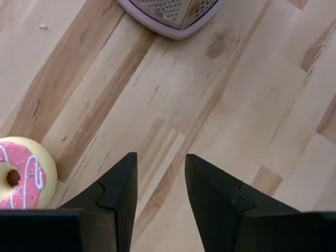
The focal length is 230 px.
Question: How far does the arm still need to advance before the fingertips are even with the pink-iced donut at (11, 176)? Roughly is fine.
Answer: approximately 0.11 metres

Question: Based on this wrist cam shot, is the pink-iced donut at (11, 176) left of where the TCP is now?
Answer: yes

